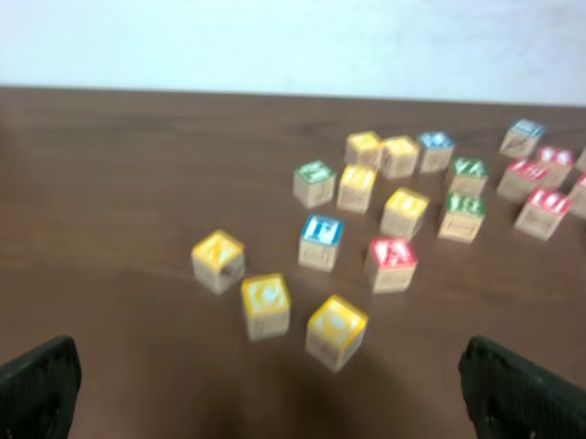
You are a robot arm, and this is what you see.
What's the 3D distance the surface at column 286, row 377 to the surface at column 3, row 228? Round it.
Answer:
~30 centimetres
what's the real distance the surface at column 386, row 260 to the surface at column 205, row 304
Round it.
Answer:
~14 centimetres
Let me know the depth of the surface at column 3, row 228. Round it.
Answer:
~36 centimetres
